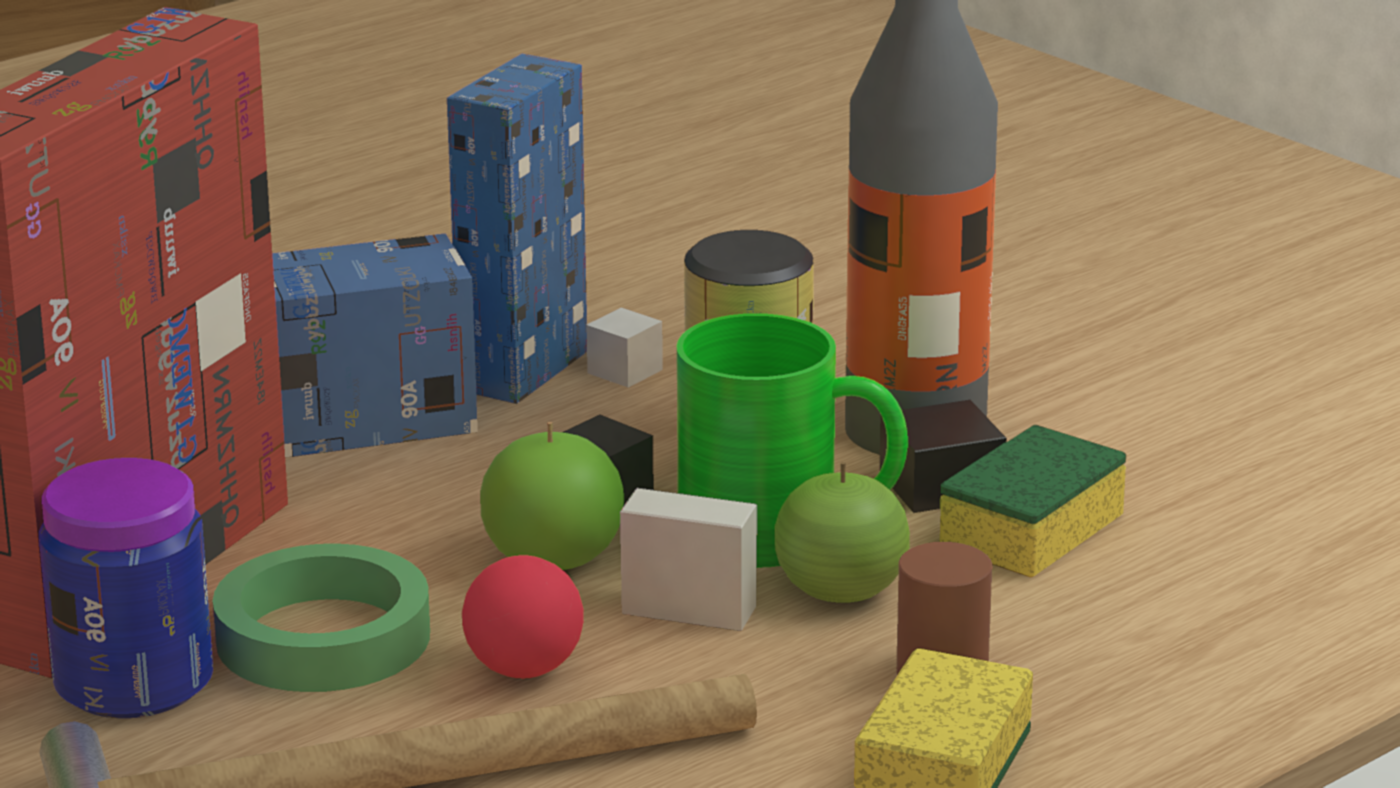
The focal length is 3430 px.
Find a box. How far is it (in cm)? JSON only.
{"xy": [688, 559], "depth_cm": 163.2}
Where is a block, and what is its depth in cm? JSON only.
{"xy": [624, 347], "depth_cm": 187.9}
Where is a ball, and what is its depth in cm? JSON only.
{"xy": [522, 616], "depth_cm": 156.8}
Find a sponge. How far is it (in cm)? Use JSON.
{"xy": [1034, 498], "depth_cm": 168.6}
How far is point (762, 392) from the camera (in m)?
1.658
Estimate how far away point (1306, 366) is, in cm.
190.8
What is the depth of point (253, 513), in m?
1.733
